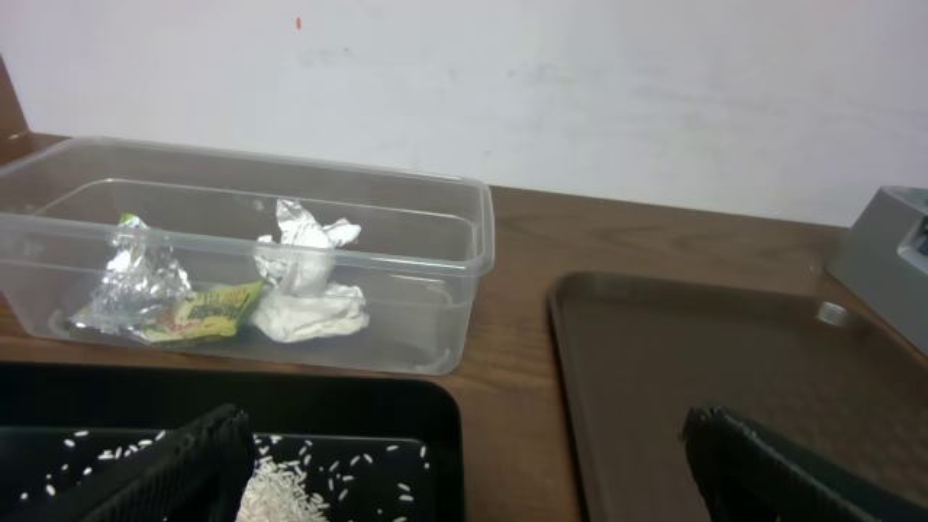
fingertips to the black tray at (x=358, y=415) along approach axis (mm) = 134
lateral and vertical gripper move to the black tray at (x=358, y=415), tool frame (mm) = 62 to the left, then 127 down
